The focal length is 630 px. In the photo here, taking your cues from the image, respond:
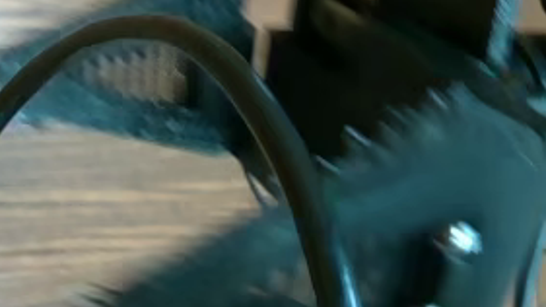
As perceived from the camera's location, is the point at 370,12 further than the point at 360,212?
Yes

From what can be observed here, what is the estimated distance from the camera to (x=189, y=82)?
20.8 cm

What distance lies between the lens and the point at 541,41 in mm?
195

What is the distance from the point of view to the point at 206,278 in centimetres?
10.9

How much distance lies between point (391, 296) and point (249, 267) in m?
0.039

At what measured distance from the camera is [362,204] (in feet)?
0.363

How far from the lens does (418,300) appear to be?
0.128 metres

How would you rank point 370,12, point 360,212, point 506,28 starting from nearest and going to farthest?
1. point 360,212
2. point 506,28
3. point 370,12

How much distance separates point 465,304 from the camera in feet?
0.410

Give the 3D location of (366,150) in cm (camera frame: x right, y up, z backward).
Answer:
(1.8, 0.0, -11.7)

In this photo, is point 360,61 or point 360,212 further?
point 360,61

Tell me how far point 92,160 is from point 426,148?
38.1 centimetres

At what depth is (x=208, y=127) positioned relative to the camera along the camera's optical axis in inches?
8.60

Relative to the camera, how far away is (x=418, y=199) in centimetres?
11.3

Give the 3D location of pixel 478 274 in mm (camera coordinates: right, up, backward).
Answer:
(42, -24, -122)

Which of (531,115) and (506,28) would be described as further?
(506,28)

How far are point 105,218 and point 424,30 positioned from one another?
344 mm

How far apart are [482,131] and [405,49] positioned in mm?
42

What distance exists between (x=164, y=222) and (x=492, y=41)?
0.379 metres

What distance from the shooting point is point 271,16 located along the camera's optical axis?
23.92 inches

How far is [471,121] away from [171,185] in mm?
408

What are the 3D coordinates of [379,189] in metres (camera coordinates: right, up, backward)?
(0.019, -0.006, -0.111)

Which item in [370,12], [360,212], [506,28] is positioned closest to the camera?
[360,212]
